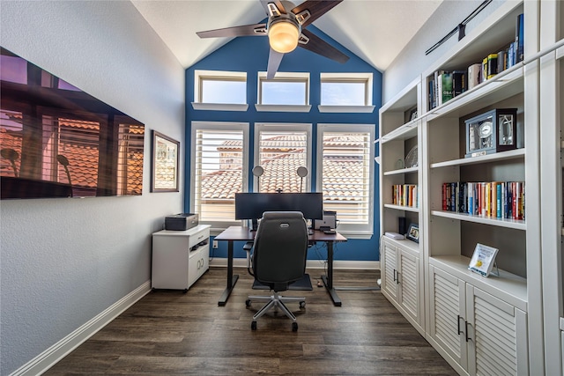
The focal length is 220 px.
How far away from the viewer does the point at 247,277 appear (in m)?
3.02

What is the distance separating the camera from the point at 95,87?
1.82 meters

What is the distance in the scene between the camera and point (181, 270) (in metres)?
2.59

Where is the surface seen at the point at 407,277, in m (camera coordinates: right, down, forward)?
(1.23, 0.88, 2.12)

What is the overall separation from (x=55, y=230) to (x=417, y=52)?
3.79 m

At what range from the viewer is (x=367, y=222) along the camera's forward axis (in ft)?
11.2

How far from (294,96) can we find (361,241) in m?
2.58

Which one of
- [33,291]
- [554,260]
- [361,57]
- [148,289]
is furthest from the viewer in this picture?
[361,57]

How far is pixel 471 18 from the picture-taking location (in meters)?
1.75

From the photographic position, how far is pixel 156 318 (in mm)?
2084

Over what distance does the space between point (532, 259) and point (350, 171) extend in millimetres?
2418

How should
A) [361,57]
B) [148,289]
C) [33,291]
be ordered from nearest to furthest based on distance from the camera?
[33,291] < [148,289] < [361,57]

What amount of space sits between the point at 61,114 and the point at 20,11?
593 mm

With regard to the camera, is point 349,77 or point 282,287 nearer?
point 282,287

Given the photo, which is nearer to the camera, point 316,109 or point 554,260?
point 554,260

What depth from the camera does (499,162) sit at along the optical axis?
5.13ft

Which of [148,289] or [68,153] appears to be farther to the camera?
[148,289]

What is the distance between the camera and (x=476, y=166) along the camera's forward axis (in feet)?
5.69

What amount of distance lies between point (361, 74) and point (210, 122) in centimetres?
254

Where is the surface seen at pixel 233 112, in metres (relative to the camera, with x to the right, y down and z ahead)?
(-0.76, -1.20, 3.42)

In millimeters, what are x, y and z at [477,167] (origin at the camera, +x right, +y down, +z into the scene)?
(1556, -162, 1727)

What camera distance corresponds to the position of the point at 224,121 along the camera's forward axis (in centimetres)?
343

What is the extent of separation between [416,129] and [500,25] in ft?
2.85
